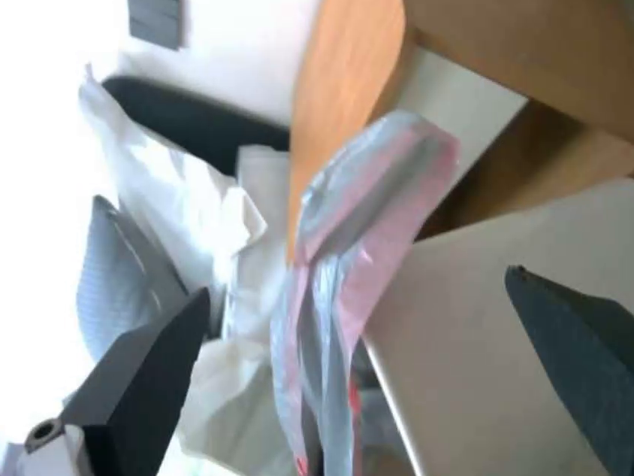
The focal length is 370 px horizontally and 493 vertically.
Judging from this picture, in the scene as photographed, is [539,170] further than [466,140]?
Yes

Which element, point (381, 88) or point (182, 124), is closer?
point (381, 88)

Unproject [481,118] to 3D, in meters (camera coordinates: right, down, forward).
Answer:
(0.185, -0.101, 0.407)

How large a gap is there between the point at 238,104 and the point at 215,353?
0.465m

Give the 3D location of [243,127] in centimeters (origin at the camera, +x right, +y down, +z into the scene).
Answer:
(-16.6, -18.9, 85.0)

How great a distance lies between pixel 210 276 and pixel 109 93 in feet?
1.095

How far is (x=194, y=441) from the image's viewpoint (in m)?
0.423

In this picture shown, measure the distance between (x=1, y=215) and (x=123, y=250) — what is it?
2.223ft

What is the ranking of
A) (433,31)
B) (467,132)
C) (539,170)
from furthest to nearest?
(539,170) → (467,132) → (433,31)

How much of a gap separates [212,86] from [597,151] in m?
0.711

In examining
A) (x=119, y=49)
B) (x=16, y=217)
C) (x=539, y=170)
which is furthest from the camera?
(x=16, y=217)

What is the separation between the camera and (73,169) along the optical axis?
3.138 ft

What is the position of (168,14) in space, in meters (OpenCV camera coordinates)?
(-0.272, -0.307, 0.689)

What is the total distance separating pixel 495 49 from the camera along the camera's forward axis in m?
0.372

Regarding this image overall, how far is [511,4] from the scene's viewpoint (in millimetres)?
425

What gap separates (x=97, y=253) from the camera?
0.709m

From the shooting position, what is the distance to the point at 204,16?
0.698 meters

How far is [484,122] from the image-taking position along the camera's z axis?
1.349 feet

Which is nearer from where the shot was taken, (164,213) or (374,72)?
(374,72)

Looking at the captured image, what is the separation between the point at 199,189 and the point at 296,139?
220 millimetres

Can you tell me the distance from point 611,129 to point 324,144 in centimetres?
35.1

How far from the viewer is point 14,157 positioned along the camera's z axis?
0.938 metres

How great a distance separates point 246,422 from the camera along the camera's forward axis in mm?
487
